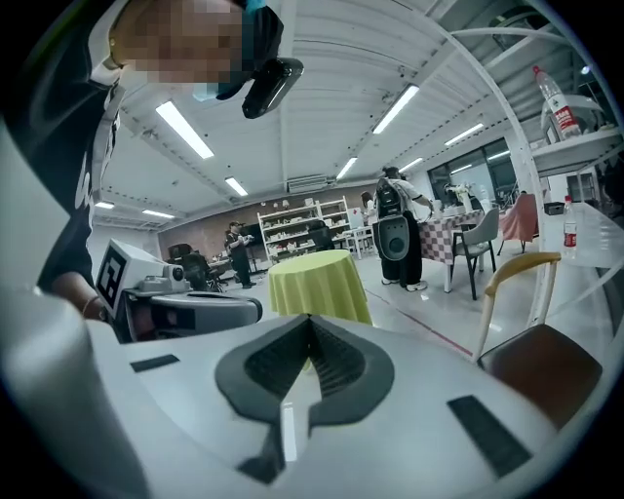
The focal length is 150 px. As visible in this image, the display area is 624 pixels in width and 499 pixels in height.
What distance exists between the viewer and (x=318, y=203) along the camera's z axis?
15.700 ft

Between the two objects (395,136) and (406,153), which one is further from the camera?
(406,153)

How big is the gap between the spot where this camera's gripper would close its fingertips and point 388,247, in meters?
1.609

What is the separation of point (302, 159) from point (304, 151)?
0.347 meters

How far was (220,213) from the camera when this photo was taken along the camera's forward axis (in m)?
4.611

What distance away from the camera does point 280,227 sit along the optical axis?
4.735m

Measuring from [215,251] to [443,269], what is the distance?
5.983 metres

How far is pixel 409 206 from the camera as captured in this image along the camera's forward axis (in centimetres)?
138.8

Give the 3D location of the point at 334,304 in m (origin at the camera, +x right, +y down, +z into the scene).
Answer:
(0.127, 0.342, 0.784)

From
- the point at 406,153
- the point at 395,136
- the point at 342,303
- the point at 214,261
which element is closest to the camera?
the point at 342,303

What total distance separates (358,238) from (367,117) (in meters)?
2.733

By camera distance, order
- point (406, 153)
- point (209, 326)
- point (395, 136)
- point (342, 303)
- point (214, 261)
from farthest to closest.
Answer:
point (214, 261) → point (406, 153) → point (395, 136) → point (342, 303) → point (209, 326)

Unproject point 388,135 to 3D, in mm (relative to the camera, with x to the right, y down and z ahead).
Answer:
(1836, -2603, 2828)

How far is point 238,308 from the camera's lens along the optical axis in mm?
111

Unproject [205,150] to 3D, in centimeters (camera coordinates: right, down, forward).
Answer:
(-154.9, -135.1, 162.8)

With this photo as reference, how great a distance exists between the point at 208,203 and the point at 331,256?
5.192 metres

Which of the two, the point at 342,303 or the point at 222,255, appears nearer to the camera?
the point at 342,303

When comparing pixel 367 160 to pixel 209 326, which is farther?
pixel 367 160

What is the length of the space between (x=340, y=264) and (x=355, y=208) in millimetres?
4539

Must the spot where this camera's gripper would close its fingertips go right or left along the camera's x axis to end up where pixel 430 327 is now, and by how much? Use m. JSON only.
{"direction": "right", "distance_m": 0.909}

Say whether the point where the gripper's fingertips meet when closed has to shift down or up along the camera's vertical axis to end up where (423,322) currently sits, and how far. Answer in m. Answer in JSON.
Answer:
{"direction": "down", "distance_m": 0.585}

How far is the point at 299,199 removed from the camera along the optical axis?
487.0 cm

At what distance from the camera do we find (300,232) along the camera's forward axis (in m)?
4.847

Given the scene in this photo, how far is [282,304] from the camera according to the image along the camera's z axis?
2.776 feet

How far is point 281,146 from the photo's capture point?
2.723 m

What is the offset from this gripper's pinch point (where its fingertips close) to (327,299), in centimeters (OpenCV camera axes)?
(8.8, 25.3, 66.3)

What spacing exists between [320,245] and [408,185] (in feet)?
6.617
